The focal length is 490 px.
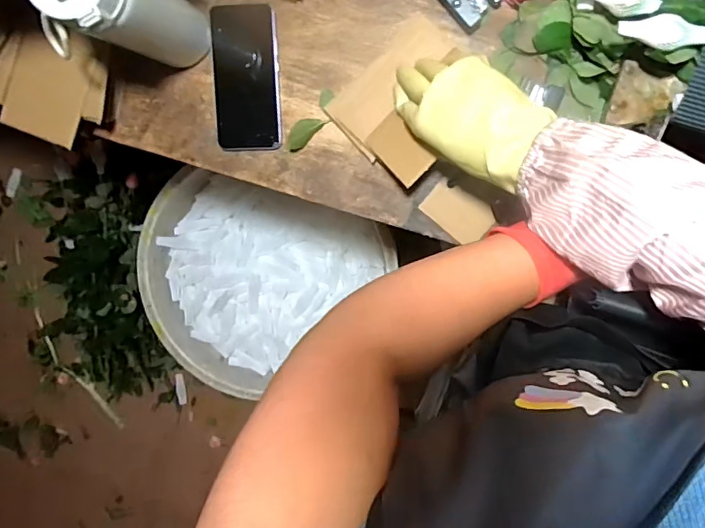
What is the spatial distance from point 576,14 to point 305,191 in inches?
13.96

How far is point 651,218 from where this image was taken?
295 mm

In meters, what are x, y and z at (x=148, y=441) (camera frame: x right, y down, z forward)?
(-0.590, 0.513, 1.618)

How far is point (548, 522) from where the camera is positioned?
0.194m

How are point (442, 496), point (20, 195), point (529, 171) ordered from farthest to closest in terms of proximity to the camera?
point (20, 195) > point (529, 171) > point (442, 496)

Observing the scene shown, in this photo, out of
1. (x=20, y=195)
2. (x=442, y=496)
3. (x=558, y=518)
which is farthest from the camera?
(x=20, y=195)

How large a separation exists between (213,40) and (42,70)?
6.90 inches

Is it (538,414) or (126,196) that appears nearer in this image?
(538,414)

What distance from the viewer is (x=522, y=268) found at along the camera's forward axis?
36.9cm

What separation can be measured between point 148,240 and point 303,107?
65.4 cm

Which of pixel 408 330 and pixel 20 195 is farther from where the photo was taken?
pixel 20 195

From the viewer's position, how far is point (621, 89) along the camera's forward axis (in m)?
0.471

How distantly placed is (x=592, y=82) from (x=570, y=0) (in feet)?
0.293

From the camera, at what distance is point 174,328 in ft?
3.783

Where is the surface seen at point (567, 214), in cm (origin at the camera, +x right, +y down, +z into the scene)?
(16.0, -3.7, 34.8)

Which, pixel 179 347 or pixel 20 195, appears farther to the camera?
pixel 20 195

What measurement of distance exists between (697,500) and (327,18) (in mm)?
527

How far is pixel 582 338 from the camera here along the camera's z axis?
430mm

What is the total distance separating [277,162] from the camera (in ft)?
1.874

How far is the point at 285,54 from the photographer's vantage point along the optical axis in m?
0.545

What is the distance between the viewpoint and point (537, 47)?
0.482 metres

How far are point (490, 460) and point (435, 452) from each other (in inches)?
1.24

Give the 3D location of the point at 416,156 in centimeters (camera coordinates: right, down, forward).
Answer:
(6.8, -11.2, 49.6)
